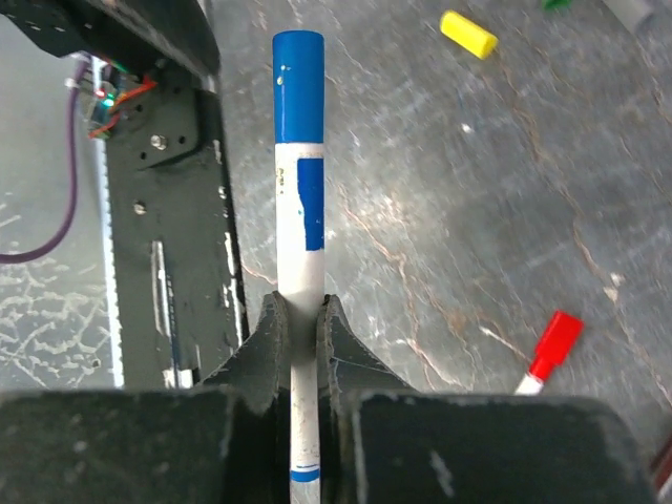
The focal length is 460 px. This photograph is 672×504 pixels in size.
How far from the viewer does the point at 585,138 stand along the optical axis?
23.0 cm

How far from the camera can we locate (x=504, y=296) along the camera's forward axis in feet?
0.78

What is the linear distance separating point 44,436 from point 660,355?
24.7 centimetres

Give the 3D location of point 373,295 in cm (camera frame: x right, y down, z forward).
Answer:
(2.2, 2.6, 26.8)

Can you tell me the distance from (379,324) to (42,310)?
0.31 m

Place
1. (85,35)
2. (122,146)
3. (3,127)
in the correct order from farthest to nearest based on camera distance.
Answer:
(3,127) > (122,146) > (85,35)

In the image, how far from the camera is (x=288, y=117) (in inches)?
5.11

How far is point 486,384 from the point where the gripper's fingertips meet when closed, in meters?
0.14

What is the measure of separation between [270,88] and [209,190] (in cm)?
8.3

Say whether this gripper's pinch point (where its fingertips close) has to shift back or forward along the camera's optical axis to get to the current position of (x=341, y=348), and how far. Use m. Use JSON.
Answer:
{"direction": "back", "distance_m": 0.052}

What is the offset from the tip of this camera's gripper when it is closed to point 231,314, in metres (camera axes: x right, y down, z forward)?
(-0.063, 0.026, 0.160)

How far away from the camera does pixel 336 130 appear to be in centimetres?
28.7

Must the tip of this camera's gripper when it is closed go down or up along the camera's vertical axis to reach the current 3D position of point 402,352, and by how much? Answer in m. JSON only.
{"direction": "down", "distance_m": 0.039}

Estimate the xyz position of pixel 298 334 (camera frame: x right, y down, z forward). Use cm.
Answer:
(-0.9, 1.9, 10.6)

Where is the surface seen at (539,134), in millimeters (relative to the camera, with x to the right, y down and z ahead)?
(104, -60, 238)

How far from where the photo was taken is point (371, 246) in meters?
0.27

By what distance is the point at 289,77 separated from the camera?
128 mm

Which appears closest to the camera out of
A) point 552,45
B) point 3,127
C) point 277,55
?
point 277,55

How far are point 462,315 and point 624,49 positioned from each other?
0.15 metres

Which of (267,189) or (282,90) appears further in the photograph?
(267,189)

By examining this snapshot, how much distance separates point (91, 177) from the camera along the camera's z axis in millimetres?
377

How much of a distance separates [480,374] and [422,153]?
0.410 ft

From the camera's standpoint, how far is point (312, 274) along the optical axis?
0.455 feet

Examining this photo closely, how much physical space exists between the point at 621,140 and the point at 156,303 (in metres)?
0.31

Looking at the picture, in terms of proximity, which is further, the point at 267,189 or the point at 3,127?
the point at 3,127

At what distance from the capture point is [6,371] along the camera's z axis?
0.41m

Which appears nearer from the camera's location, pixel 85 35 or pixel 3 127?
pixel 85 35
